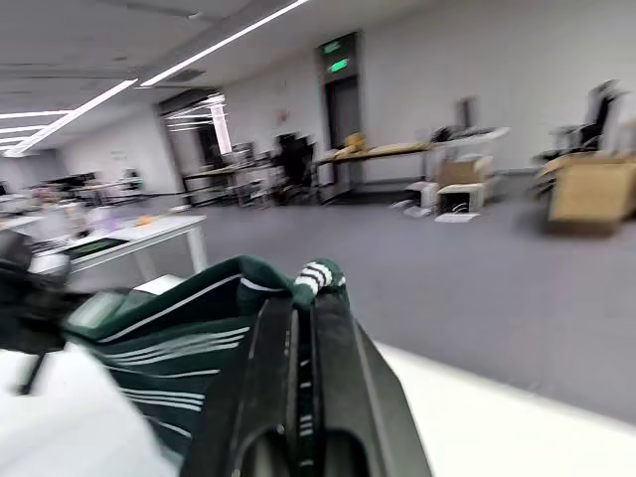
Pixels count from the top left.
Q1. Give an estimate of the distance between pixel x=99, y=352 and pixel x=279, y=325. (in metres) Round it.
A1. Approximately 0.16 m.

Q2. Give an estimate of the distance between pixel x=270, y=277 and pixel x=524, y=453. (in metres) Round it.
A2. Approximately 0.33 m.

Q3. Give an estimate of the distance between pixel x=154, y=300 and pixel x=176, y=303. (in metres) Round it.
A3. Approximately 0.02 m.

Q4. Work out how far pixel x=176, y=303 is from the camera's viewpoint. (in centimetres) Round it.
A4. I'd say 14 cm.

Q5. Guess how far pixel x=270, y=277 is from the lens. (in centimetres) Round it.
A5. Depth: 10 cm.

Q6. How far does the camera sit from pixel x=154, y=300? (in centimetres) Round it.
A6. Estimated at 15 cm.

